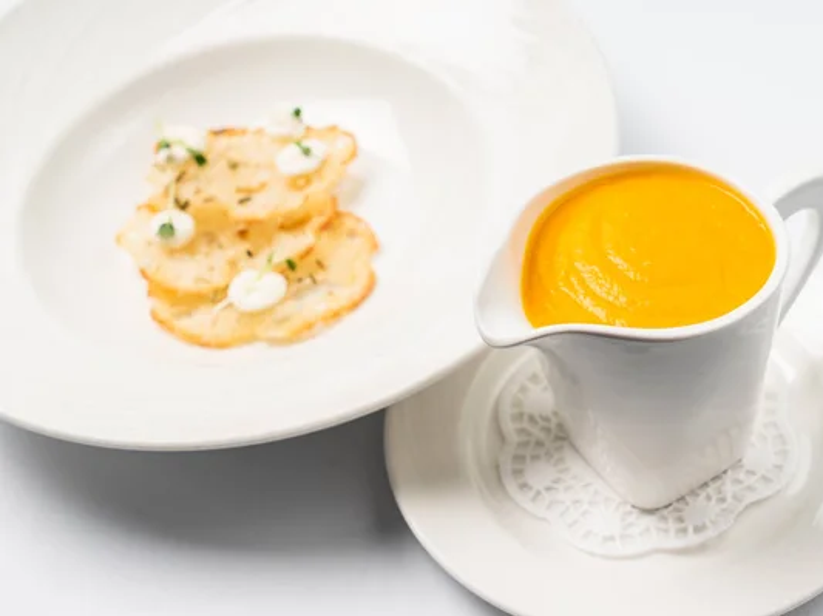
In this photo, of the white cream dollop at pixel <257, 291> and the pitcher handle at pixel <814, 233>, the more distant one is the white cream dollop.
The distance from the camera to the white ceramic pitcher at pixel <661, 371> comes out to 19 inches.
Along its longest axis, the orange soup at pixel <646, 250> measures 3 inches.
Looking through the camera, the orange soup at pixel <646, 250> is about 19 inches away.
The white lace doily at pixel <607, 513> is roughly 3 inches across.
